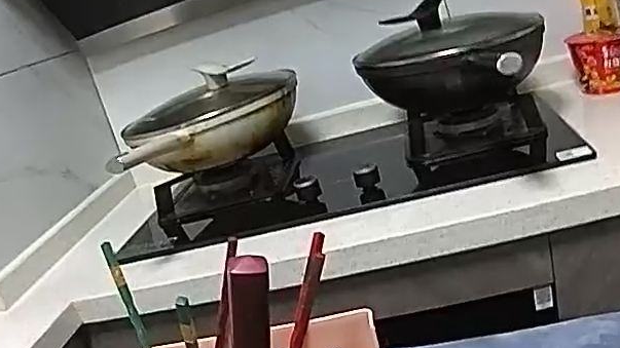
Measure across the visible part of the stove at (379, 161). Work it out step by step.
Physical span ≈ 70.3 cm
Endpoints: (155, 209), (566, 123)
Apparent span = √((566 - 155)² + (209 - 123)²) = 420 px
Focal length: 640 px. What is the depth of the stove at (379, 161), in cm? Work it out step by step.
Depth = focal length · physical span / apparent span = 640 · 70.3 / 420 = 107.1 cm
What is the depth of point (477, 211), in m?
0.757
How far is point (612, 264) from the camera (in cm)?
74.0
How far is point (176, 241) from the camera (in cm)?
99.7
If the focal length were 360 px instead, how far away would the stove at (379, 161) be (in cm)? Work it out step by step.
Depth = focal length · physical span / apparent span = 360 · 70.3 / 420 = 60.3 cm
